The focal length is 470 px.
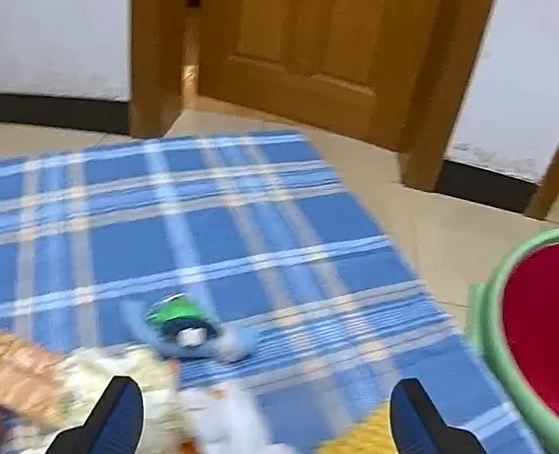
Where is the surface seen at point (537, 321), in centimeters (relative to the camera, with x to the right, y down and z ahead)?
(28.8, 10.0, 45.4)

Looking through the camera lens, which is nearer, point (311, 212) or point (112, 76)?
point (311, 212)

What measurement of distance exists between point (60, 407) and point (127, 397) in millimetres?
106

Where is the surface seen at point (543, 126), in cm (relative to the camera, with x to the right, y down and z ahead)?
(80.9, -32.2, 124.9)

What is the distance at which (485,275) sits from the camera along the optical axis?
119.4 cm

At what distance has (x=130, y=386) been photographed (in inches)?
4.13

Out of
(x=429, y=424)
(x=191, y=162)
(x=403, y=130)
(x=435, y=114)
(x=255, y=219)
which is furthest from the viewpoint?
(x=403, y=130)

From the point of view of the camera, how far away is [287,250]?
31.5 cm

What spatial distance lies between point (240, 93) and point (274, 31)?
0.274 meters

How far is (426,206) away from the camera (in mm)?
1392

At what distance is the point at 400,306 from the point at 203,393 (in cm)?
16.1

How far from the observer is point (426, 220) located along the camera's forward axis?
52.51 inches

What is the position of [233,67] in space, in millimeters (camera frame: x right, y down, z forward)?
(-164, -582, 1623)

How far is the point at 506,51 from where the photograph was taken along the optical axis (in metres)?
1.129

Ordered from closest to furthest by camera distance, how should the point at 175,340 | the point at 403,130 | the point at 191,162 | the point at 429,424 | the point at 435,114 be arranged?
the point at 429,424 < the point at 175,340 < the point at 191,162 < the point at 435,114 < the point at 403,130

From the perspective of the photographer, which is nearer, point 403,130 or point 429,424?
point 429,424

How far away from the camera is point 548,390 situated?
496mm

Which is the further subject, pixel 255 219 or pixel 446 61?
pixel 446 61

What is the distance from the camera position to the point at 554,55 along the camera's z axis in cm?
110.3

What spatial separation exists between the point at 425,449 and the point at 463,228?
4.468 ft

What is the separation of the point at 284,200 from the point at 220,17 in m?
1.396

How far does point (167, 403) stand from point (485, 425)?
0.177 metres

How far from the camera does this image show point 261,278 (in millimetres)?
291
